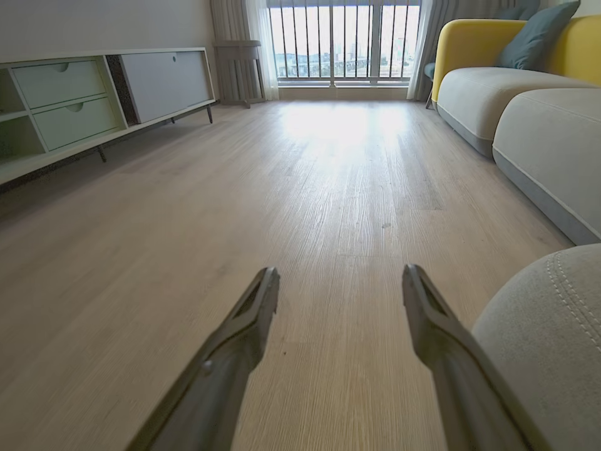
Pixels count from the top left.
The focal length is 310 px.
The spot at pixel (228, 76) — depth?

Close to 313.3cm.

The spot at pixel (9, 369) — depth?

Close to 63.4cm.

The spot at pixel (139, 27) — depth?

Close to 213.8cm.

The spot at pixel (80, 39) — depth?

Close to 173.4cm.

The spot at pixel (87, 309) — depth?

Close to 76.1cm.

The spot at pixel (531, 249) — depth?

Close to 79.0cm.

